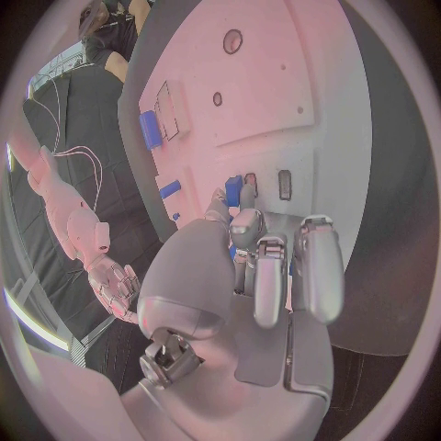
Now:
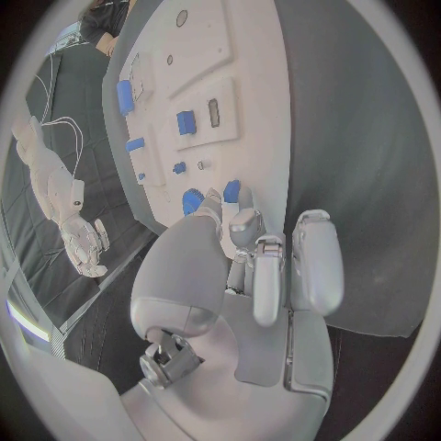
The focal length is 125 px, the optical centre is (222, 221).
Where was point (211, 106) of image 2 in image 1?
[282, 176]
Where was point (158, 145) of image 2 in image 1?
[198, 191]
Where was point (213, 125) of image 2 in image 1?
[282, 197]
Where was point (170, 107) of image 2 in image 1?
[218, 157]
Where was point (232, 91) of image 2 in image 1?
[312, 168]
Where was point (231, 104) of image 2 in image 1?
[309, 183]
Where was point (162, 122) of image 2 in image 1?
[205, 169]
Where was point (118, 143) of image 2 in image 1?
[141, 171]
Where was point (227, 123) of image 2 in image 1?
[300, 201]
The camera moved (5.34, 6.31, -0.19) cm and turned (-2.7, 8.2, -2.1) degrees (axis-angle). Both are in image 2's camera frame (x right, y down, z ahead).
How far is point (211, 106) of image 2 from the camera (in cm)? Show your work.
Same point in image 1: (282, 176)
Lens distortion: too large to triangulate
Depth ≈ 11.3 cm
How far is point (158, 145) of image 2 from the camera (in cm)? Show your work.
Same point in image 1: (198, 191)
Lens distortion: too large to triangulate
Depth ≈ 20.7 cm
